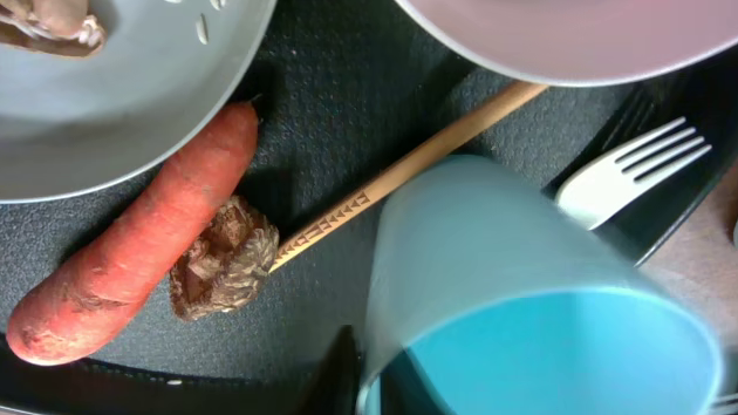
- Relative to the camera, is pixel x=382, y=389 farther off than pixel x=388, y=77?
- no
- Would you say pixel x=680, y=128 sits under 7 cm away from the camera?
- no
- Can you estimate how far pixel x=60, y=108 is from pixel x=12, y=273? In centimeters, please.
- 8.6 cm
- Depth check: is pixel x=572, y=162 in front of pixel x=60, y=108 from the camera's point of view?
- no
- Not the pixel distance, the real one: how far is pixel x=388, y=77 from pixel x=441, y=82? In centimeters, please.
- 1.8 cm
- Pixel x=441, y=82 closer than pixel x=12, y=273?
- yes
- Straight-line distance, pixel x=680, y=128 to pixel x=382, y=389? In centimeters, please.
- 14.2 cm
